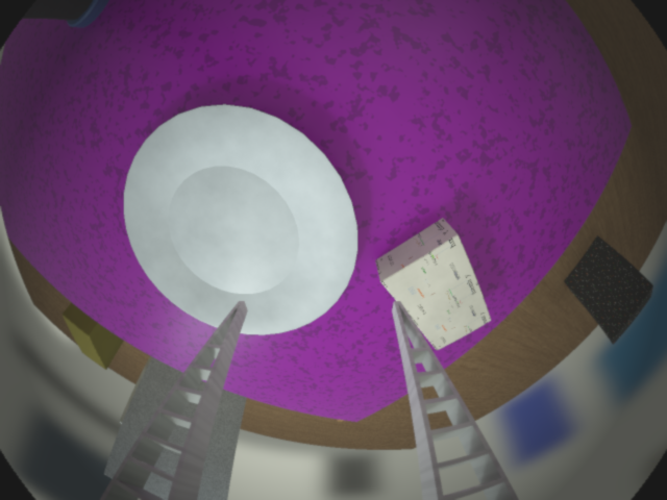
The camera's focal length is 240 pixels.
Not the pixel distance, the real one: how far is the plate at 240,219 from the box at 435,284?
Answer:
That's roughly 0.202 m.
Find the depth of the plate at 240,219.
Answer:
The camera is 0.222 m from the plate at 240,219.
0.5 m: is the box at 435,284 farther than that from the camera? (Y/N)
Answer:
N.
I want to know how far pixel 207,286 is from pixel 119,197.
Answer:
Around 0.163 m, point to point.
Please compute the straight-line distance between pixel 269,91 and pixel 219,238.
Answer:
Looks like 0.152 m.
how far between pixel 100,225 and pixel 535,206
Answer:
My estimate is 0.565 m.
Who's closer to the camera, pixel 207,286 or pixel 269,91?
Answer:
Pixel 269,91 is nearer.
